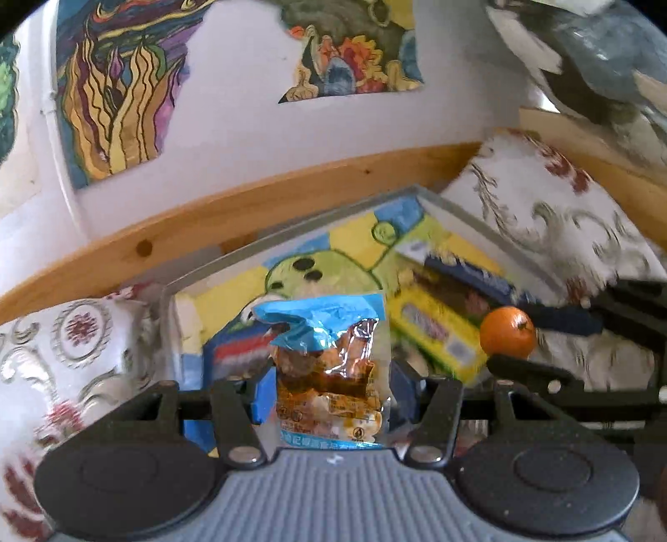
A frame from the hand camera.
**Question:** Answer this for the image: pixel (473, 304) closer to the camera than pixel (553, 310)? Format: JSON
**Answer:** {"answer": false}

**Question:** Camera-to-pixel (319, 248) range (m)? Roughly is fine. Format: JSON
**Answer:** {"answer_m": 0.37}

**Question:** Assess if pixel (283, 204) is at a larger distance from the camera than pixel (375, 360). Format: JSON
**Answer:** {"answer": true}

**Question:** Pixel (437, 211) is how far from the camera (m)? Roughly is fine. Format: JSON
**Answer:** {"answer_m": 0.38}

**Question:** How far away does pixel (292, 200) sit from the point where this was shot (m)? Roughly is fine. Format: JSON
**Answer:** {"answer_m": 0.35}

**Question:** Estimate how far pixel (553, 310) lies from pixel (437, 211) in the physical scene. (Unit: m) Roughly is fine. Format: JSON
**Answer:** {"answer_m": 0.26}

